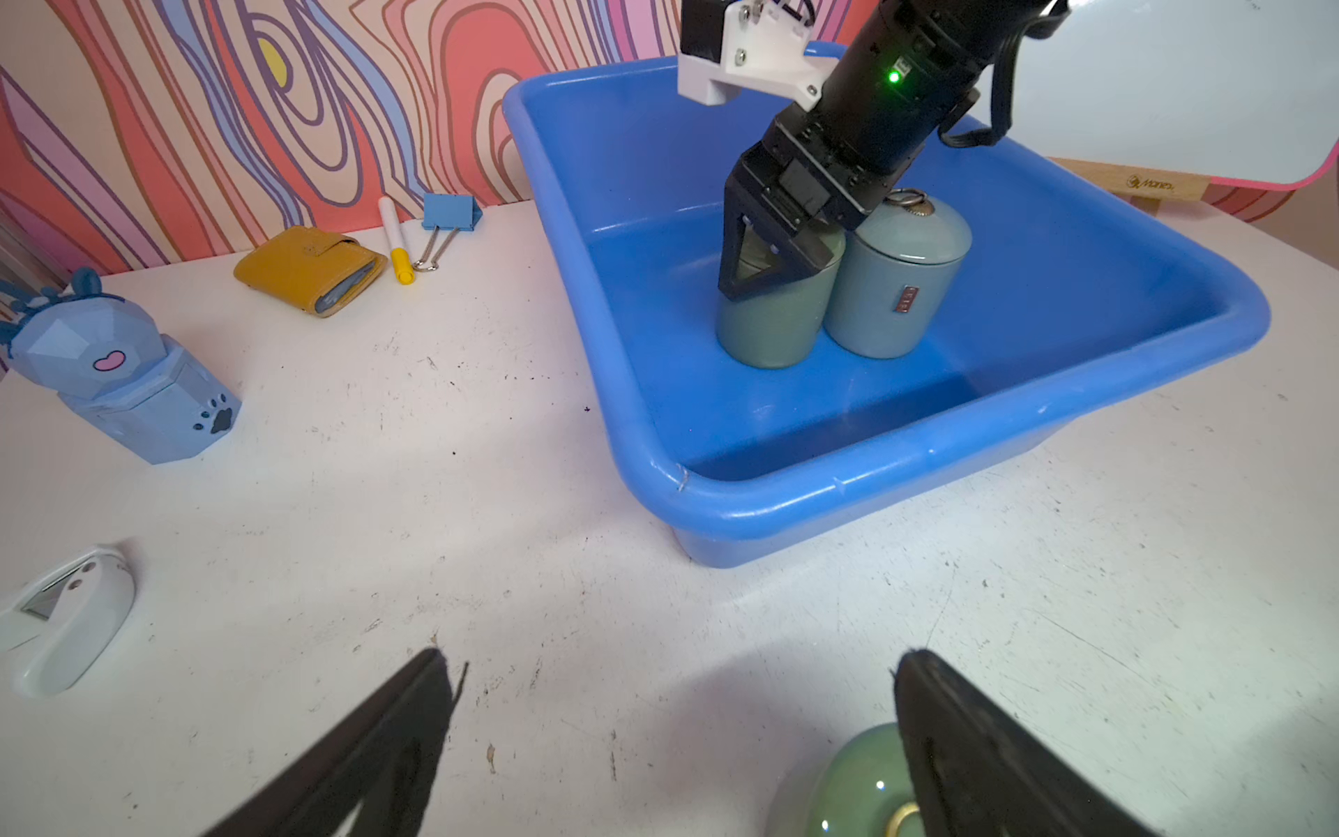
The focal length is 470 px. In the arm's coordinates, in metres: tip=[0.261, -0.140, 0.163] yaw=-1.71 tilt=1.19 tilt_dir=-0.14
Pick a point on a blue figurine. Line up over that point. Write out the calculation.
Blue figurine: at (155, 399)
Spot straight below the gripper: (671, 772)
Error right in the picture ≈ -0.312 m
Error up in the picture ≈ 0.166 m
Picture right, in the arm's axes = (cos(yaw), sin(yaw)) = (cos(-1.71), sin(-1.71)) = (-0.139, -0.990)
Picture up, in the arm's axes = (-sin(yaw), cos(yaw)) = (0.990, -0.139)
Move = error right × picture right + error up × picture up = -0.312 × (-0.139, -0.990) + 0.166 × (0.990, -0.139) = (0.208, 0.286) m
Target = tip + move = (0.261, -0.140) + (0.208, 0.286) = (0.469, 0.146) m
Distance to move = √(0.208² + 0.286²) = 0.354 m
Lined up before moving (within 0.02 m)? 0.354 ≥ 0.02, so no
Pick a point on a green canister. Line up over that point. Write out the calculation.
Green canister: at (909, 248)
Spot straight below the gripper: (671, 772)
Error right in the picture ≈ 0.151 m
Error up in the picture ≈ 0.244 m
Picture right, in the arm's axes = (cos(yaw), sin(yaw)) = (cos(-1.71), sin(-1.71)) = (-0.139, -0.990)
Picture up, in the arm's axes = (-sin(yaw), cos(yaw)) = (0.990, -0.139)
Move = error right × picture right + error up × picture up = 0.151 × (-0.139, -0.990) + 0.244 × (0.990, -0.139) = (0.221, -0.183) m
Target = tip + move = (0.261, -0.140) + (0.221, -0.183) = (0.482, -0.323) m
Distance to move = √(0.221² + (-0.183)²) = 0.287 m
Lined up before moving (within 0.02 m)? 0.287 ≥ 0.02, so no
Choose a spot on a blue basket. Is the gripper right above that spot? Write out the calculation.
Blue basket: at (1090, 306)
Spot straight below the gripper: (671, 772)
Error right in the picture ≈ 0.245 m
Error up in the picture ≈ 0.199 m
Picture right, in the arm's axes = (cos(yaw), sin(yaw)) = (cos(-1.71), sin(-1.71)) = (-0.139, -0.990)
Picture up, in the arm's axes = (-sin(yaw), cos(yaw)) = (0.990, -0.139)
Move = error right × picture right + error up × picture up = 0.245 × (-0.139, -0.990) + 0.199 × (0.990, -0.139) = (0.163, -0.270) m
Target = tip + move = (0.261, -0.140) + (0.163, -0.270) = (0.424, -0.410) m
Distance to move = √(0.163² + (-0.270)²) = 0.315 m
Lined up (within 0.02 m)? 0.315 ≥ 0.02, so no
